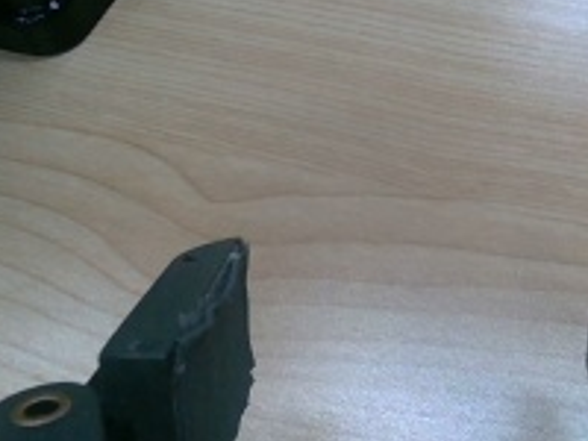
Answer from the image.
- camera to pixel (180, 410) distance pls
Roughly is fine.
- about 69mm
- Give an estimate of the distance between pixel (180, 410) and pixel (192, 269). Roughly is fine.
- about 26mm
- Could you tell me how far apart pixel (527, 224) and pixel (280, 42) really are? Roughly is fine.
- about 93mm
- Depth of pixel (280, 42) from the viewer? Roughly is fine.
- about 196mm
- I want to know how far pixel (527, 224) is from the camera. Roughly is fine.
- about 151mm
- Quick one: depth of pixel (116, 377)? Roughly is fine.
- about 69mm
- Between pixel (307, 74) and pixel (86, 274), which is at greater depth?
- pixel (307, 74)
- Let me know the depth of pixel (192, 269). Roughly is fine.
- about 91mm
